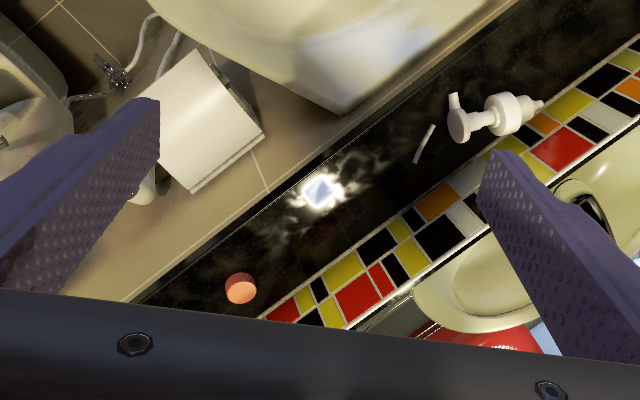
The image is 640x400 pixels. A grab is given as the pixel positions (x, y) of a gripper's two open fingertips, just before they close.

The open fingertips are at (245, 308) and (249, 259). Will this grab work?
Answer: Yes

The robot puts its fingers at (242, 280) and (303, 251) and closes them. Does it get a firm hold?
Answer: No

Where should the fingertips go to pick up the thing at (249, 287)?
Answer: [[216, 292], [263, 278]]

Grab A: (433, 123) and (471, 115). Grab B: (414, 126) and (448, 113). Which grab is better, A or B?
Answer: A

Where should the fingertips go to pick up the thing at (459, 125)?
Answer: [[435, 122], [468, 112]]

